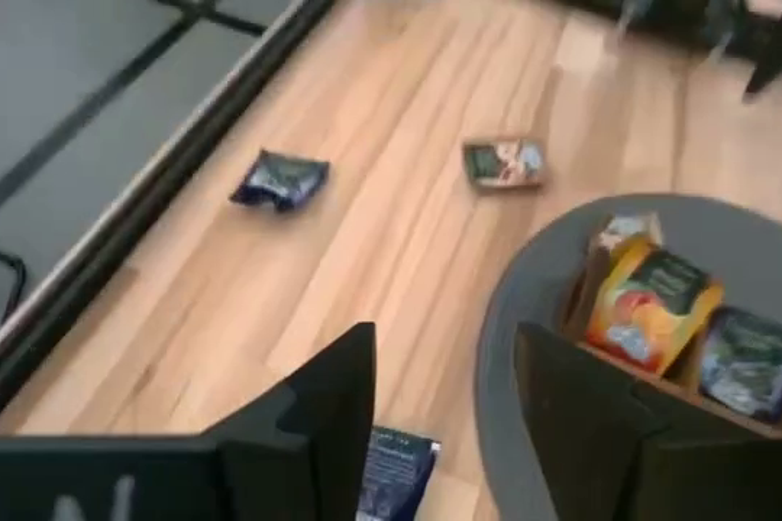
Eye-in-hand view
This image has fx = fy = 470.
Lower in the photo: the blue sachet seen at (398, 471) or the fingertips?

In the photo, the blue sachet seen at (398, 471) appears lower than the fingertips.

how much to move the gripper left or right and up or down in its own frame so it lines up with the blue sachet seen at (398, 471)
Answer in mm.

To center the blue sachet seen at (398, 471) on the tool axis, the gripper moves 14 mm left and 153 mm down.

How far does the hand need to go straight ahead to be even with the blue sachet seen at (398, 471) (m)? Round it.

In the gripper's forward direction, the gap from the tips to the blue sachet seen at (398, 471) measures 0.12 m.

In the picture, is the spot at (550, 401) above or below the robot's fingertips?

In the picture, the spot at (550, 401) is below the robot's fingertips.

